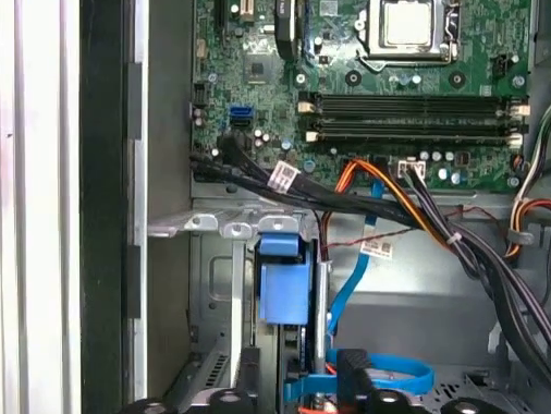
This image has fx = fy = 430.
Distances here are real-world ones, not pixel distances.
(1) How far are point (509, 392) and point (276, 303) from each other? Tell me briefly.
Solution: Approximately 239 mm.
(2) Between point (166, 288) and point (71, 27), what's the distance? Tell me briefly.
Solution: Close to 238 mm.
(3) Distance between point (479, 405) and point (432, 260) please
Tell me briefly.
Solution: About 243 mm, straight-line.
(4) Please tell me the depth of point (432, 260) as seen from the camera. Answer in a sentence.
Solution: Point (432, 260) sits about 342 mm away.
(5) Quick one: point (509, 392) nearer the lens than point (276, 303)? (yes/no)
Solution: No
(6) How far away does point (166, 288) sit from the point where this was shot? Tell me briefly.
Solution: Depth: 280 mm.
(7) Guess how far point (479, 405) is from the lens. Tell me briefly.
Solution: Looks like 110 mm.
